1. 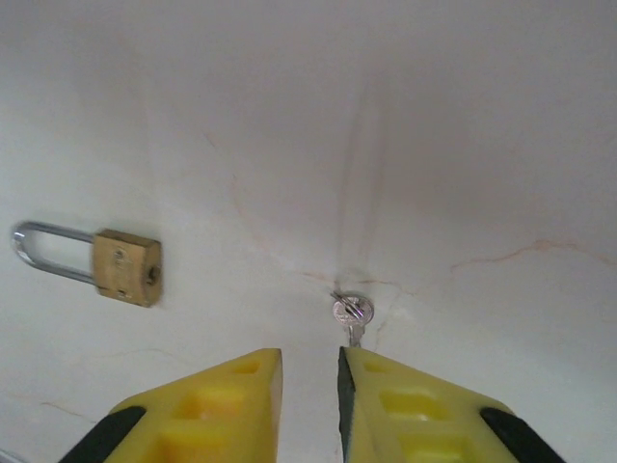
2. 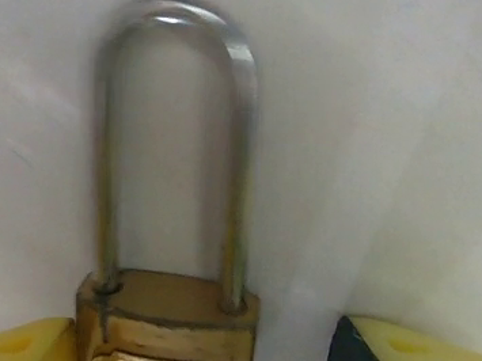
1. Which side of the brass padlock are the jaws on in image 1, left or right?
right
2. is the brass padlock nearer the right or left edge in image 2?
left
